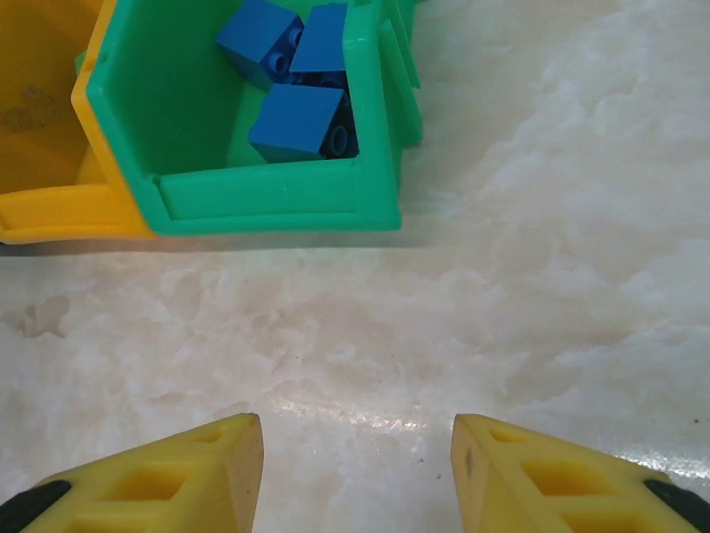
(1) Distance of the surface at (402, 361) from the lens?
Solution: 7.0 inches
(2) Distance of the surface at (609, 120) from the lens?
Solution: 6.9 inches
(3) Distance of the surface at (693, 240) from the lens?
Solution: 6.0 inches
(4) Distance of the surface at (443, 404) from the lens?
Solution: 6.5 inches
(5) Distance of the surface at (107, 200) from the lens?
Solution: 8.2 inches
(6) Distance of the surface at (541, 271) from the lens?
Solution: 6.6 inches
